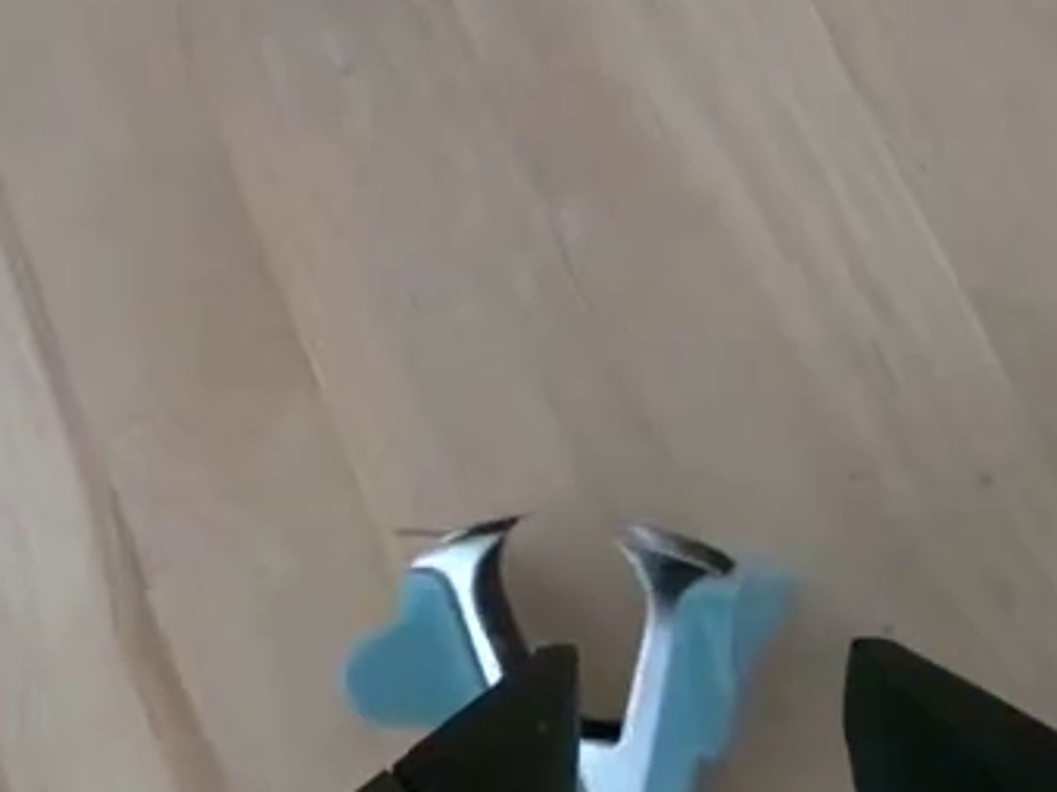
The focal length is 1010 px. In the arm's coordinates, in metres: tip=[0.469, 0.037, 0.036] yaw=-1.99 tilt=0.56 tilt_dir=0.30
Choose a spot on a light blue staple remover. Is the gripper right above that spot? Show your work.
Light blue staple remover: pixel (656, 759)
Going straight down, the gripper lands at: (736, 673)
Offset right in the image ≈ -0.010 m
Offset up in the image ≈ -0.011 m
Image right, in the arm's axes = (cos(yaw), sin(yaw)) = (cos(-1.99), sin(-1.99)) = (-0.407, -0.913)
Image up, in the arm's axes = (-sin(yaw), cos(yaw)) = (0.913, -0.407)
Move = offset right · image right + offset up · image up = -0.010 · (-0.407, -0.913) + (-0.011) · (0.913, -0.407) = (-0.006, 0.014) m
Target = tip + move = (0.469, 0.037) + (-0.006, 0.014) = (0.463, 0.051) m
Length of the move = √((-0.006)² + 0.014²) = 0.015 m
Lined up (within 0.02 m)? 0.015 < 0.02, so yes
